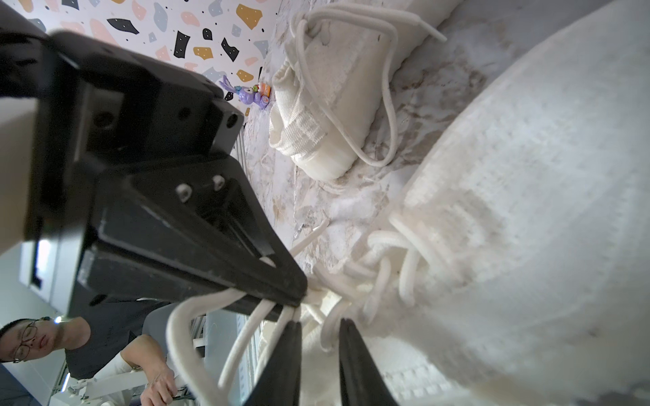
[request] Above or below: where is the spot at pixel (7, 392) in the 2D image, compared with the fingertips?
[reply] below
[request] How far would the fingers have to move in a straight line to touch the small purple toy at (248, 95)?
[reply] approx. 439 millimetres
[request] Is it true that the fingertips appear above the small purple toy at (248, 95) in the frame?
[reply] no
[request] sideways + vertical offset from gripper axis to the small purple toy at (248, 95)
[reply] left by 142 millimetres, up by 63 millimetres
